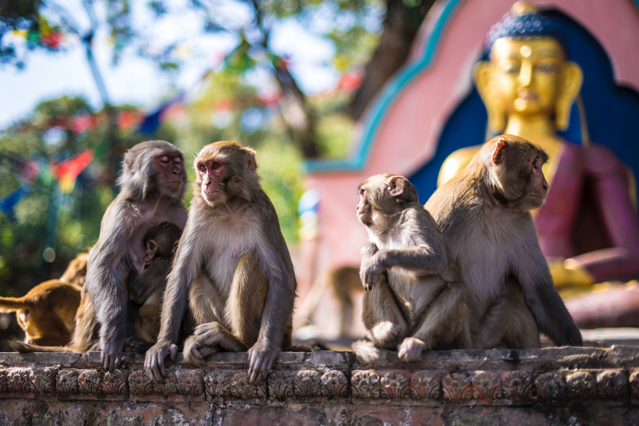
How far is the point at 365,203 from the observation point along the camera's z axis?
3557 millimetres

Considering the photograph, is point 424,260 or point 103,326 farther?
point 103,326

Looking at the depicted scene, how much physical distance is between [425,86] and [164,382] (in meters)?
5.82

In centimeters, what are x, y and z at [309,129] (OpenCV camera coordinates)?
(-21, -174, 1227)

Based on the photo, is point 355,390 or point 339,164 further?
point 339,164

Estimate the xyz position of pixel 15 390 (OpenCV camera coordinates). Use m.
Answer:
(-1.89, 1.11, 3.66)

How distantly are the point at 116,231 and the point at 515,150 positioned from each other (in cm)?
271

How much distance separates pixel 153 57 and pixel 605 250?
7796 millimetres

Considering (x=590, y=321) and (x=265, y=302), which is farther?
(x=590, y=321)

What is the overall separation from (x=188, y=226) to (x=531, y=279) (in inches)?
87.3

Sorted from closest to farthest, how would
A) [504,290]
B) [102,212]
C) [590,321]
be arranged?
[504,290] → [590,321] → [102,212]

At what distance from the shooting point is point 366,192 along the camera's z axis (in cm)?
357

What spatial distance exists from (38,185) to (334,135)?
53.6 ft

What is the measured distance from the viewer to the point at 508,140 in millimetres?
3736

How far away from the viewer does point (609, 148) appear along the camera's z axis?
7.37 metres

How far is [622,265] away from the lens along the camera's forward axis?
6371 mm

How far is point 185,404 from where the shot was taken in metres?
3.41

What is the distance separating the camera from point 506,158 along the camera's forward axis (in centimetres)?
366

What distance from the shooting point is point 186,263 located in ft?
12.2

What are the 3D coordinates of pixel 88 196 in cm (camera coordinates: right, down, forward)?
(-345, -25, 880)

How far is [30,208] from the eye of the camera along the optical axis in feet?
26.7

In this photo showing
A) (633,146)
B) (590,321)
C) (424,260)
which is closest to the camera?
(424,260)

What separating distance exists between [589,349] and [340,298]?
4.64m
